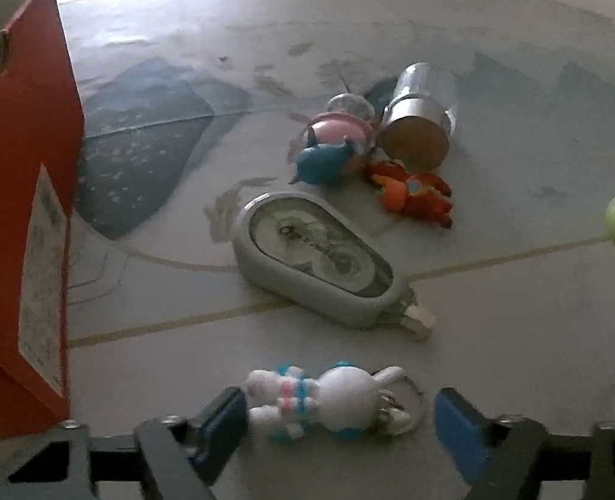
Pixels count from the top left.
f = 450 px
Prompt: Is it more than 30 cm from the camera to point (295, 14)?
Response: yes

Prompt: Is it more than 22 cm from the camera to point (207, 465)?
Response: no

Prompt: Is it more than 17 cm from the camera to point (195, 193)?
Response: yes

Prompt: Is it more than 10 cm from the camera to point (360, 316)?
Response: yes

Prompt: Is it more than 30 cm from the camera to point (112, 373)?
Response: no

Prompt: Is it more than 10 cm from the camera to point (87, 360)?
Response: yes

